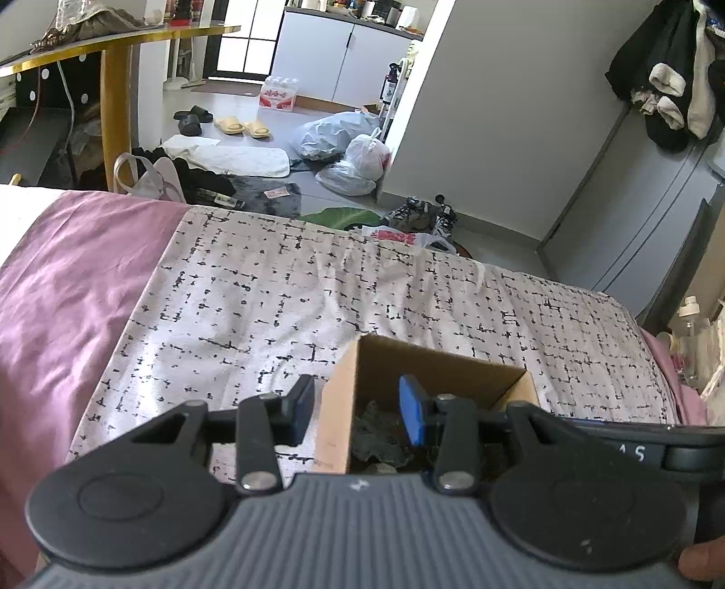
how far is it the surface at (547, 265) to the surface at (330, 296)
1521 mm.

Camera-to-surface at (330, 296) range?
379 mm.

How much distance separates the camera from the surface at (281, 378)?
299 mm.

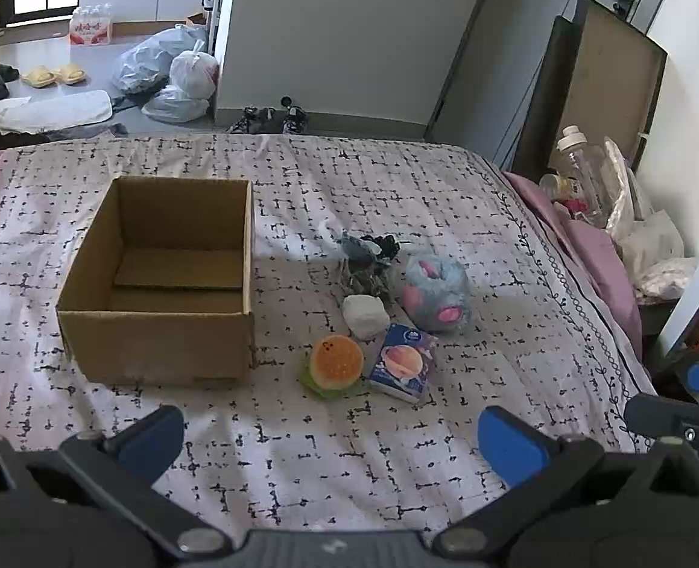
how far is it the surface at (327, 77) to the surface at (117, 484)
1712 mm.

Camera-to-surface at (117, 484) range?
67 mm.

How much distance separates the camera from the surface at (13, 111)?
1333 mm.

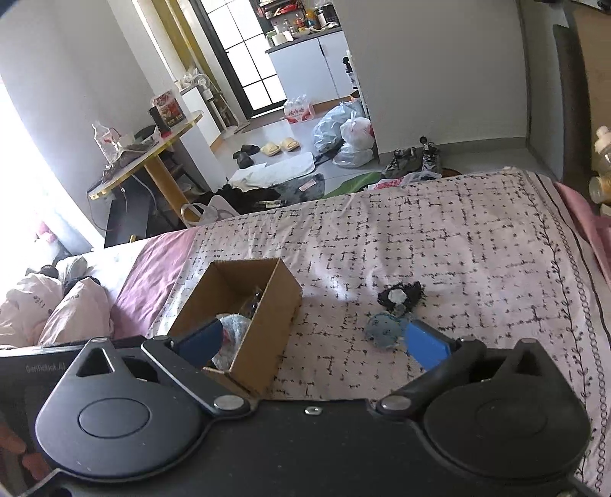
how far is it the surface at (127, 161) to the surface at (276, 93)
2522 mm.

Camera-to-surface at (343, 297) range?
456 mm.

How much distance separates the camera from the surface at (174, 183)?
1057 mm.

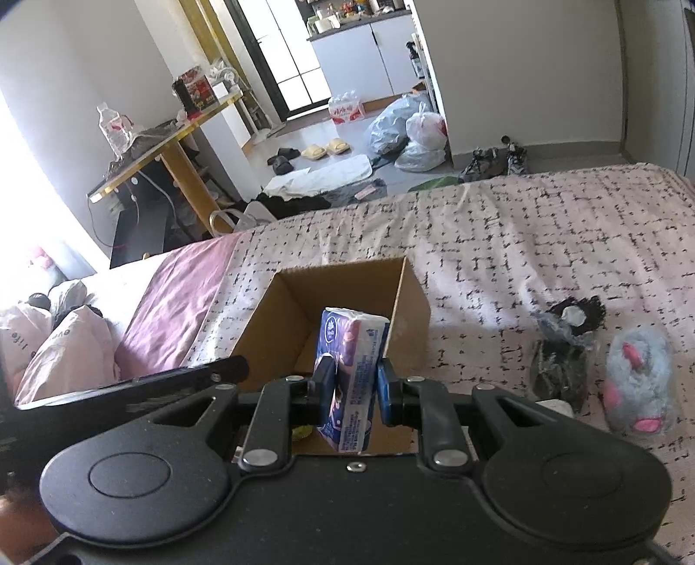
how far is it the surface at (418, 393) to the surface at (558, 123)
1541 mm.

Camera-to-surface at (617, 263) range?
302 mm.

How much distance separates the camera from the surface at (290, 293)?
362 mm.

